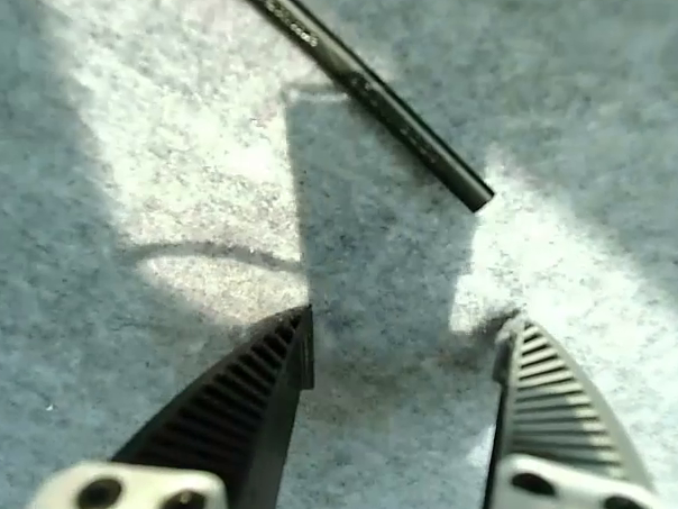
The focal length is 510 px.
> the depth at the surface at (x=487, y=54)?
about 8.4 cm
> How much is the distance from the surface at (x=250, y=238) to the surface at (x=633, y=143)?
about 7.8 cm
> Which sits in front relative to the camera, the surface at (x=485, y=89) or the surface at (x=448, y=464)?
the surface at (x=485, y=89)
> How far away from the viewer does the surface at (x=141, y=311) sit?
about 13.3 cm
> Estimate, in the real 3D scene, the distance from the surface at (x=487, y=54) to the surface at (x=523, y=192).
about 2.8 cm
> Where along the depth axis is the surface at (x=633, y=143), counting from the camera?
about 9.0 cm
> What's the straight distance from the surface at (x=448, y=464) over to the surface at (x=141, y=311)?
about 10.5 cm
> How much distance separates the camera from the surface at (x=523, y=192)?
about 9.9 cm
